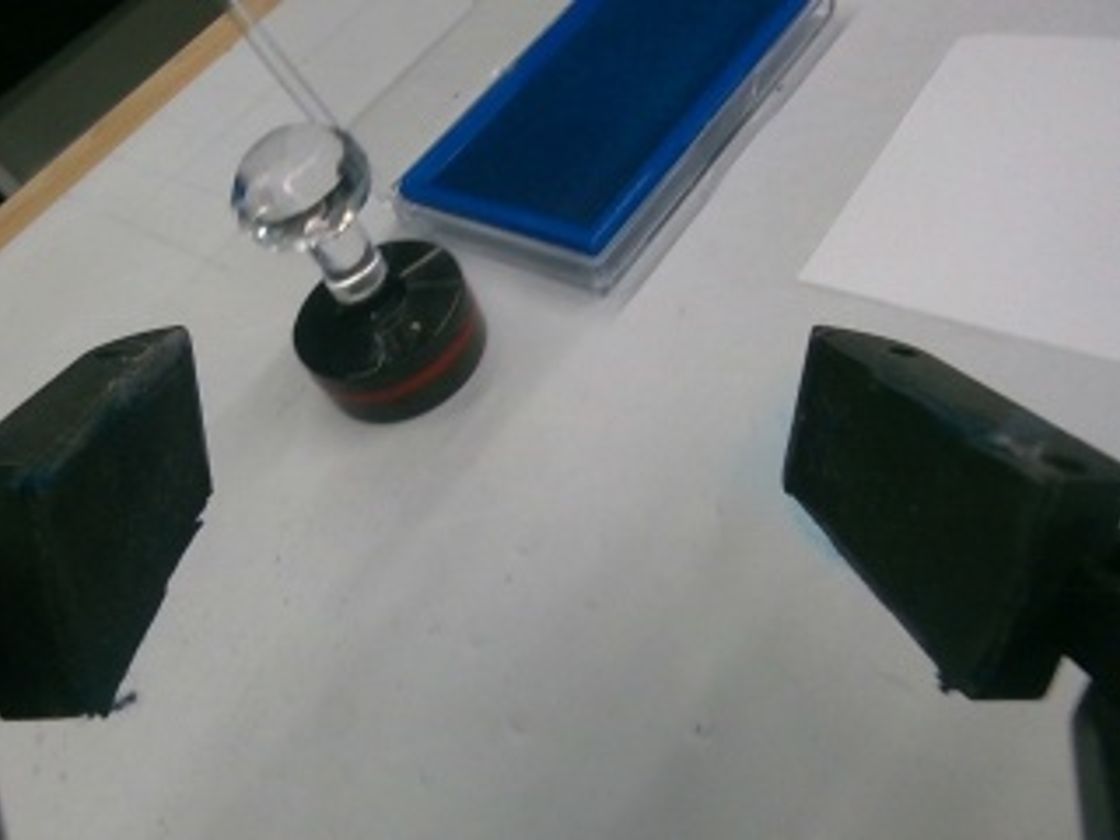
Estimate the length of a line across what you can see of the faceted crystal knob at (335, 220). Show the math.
Actual size ≈ 4.5 cm
Edge pixels: (259, 143), (387, 272)
Apparent size = sqrt((387 - 259)^2 + (272 - 143)^2) = 182 px
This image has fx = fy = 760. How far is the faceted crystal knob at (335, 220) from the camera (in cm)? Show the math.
Distance from the camera = focal length * actual size / apparent size = 760 * 4.5 / 182 = 18.8 cm
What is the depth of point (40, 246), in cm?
36.2
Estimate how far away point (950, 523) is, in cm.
7.6
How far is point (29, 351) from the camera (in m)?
0.311
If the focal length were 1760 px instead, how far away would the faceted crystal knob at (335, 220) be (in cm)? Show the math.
Distance from the camera = focal length * actual size / apparent size = 1760 * 4.5 / 182 = 43.5 cm
